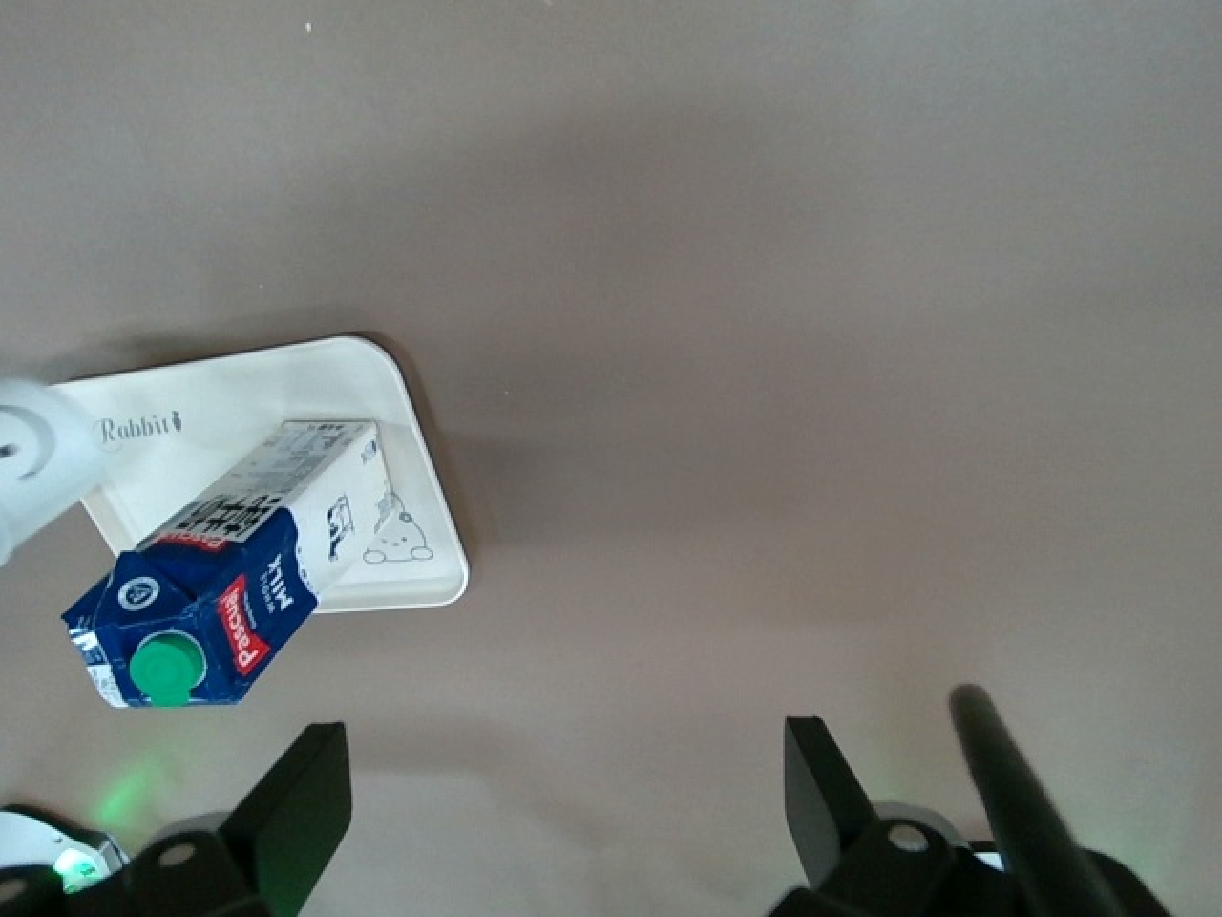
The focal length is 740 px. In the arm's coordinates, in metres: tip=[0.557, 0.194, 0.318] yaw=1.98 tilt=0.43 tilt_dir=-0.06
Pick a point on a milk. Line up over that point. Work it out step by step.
Milk: at (237, 564)
Spot straight below the gripper: (697, 309)
Error right in the image ≈ -0.217 m
Error up in the image ≈ -0.095 m
Image right, in the arm's axes = (cos(yaw), sin(yaw)) = (cos(1.98), sin(1.98)) = (-0.398, 0.917)
Image up, in the arm's axes = (-sin(yaw), cos(yaw)) = (-0.917, -0.398)
Move = error right · image right + error up · image up = -0.217 · (-0.398, 0.917) + (-0.095) · (-0.917, -0.398) = (0.173, -0.161) m
New position = tip + move = (0.557, 0.194) + (0.173, -0.161) = (0.730, 0.033) m
Distance to move = √(0.173² + (-0.161)²) = 0.236 m
Lined up already (within 0.02 m)? 0.236 ≥ 0.02, so no
